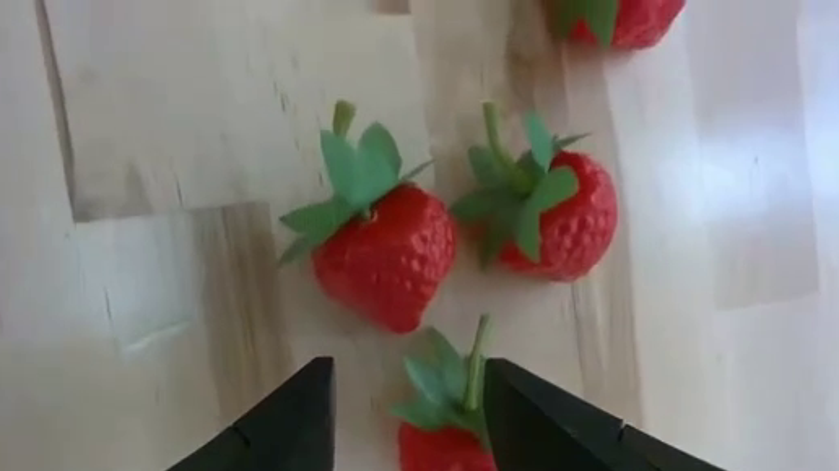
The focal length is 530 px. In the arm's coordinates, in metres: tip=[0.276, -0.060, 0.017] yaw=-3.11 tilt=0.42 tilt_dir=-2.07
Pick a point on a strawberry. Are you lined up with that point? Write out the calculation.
Strawberry: at (449, 463)
Spot straight below the gripper: (389, 362)
Gap right in the image ≈ 0.009 m
Gap up in the image ≈ -0.021 m
Image right, in the arm's axes = (cos(yaw), sin(yaw)) = (cos(-3.11), sin(-3.11)) = (-1.000, -0.032)
Image up, in the arm's axes = (-sin(yaw), cos(yaw)) = (0.032, -1.000)
Move = gap right × image right + gap up × image up = 0.009 × (-1.000, -0.032) + (-0.021) × (0.032, -1.000) = (-0.010, 0.021) m
New position = tip + move = (0.276, -0.060) + (-0.010, 0.021) = (0.266, -0.039) m
Length of the move = √((-0.010)² + 0.021²) = 0.023 m
Lined up (within 0.02 m)? 0.023 ≥ 0.02, so no
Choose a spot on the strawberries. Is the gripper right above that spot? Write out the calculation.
Strawberries: at (384, 252)
Spot straight below the gripper: (389, 362)
Gap right in the image ≈ -0.008 m
Gap up in the image ≈ 0.026 m
Image right, in the arm's axes = (cos(yaw), sin(yaw)) = (cos(-3.11), sin(-3.11)) = (-1.000, -0.032)
Image up, in the arm's axes = (-sin(yaw), cos(yaw)) = (0.032, -1.000)
Move = gap right × image right + gap up × image up = -0.008 × (-1.000, -0.032) + 0.026 × (0.032, -1.000) = (0.009, -0.026) m
New position = tip + move = (0.276, -0.060) + (0.009, -0.026) = (0.285, -0.086) m
Length of the move = √(0.009² + (-0.026)²) = 0.028 m
Lined up (within 0.02 m)? 0.028 ≥ 0.02, so no
